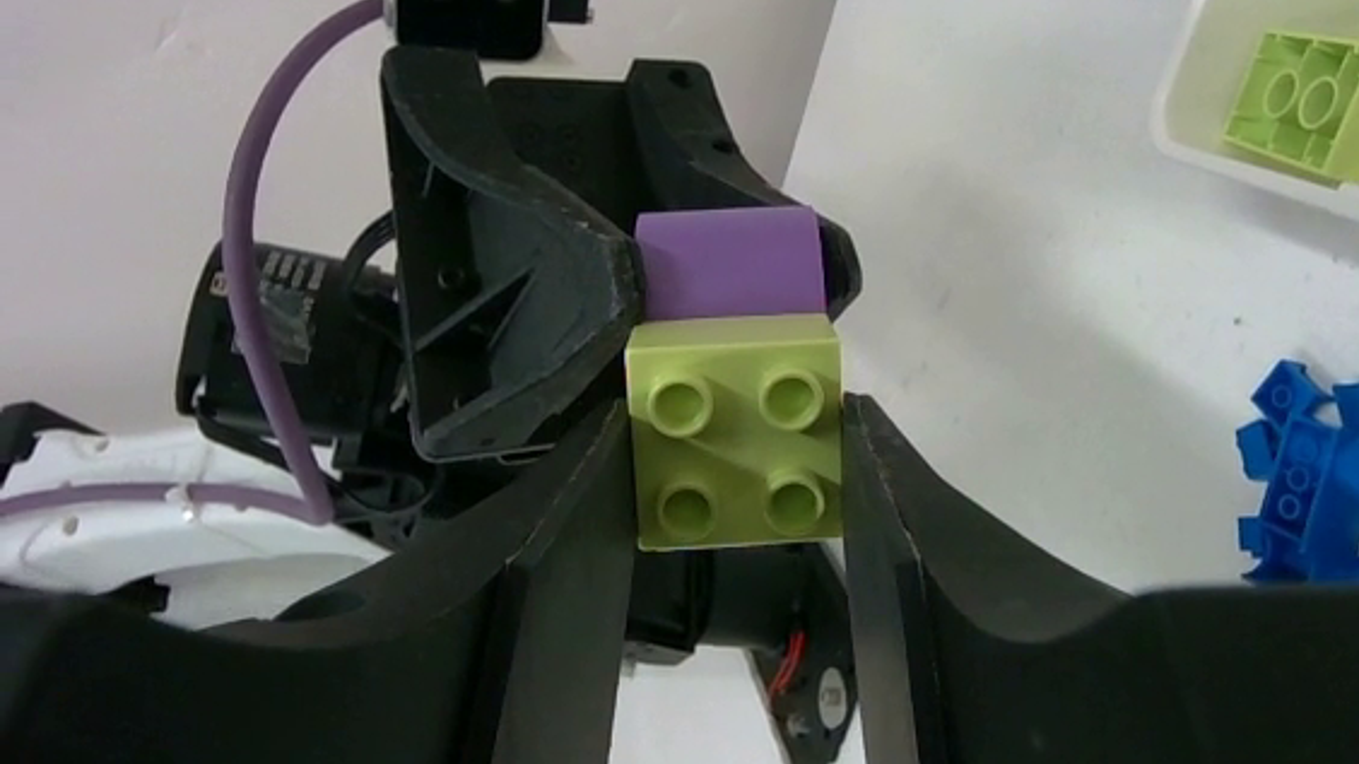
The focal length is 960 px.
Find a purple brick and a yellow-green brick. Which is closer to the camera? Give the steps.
Purple brick: at (714, 263), depth ~ 16.1 cm
Yellow-green brick: at (731, 396), depth ~ 13.8 cm
Comparison: 13.8 < 16.1
Closer to the camera: yellow-green brick
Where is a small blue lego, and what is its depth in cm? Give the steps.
Location: (1287, 394)
Edges: (1262, 415), (1309, 377)
Size in pixels = sqrt((1309 - 1262)**2 + (415 - 377)**2) = 60 px
Actual size ~ 1.7 cm
Distance = focal length * actual size / size in pixels = 960 * 1.7 / 60 = 27.2 cm
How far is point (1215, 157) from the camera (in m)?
0.24
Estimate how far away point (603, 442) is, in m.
0.12
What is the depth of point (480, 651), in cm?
6.8
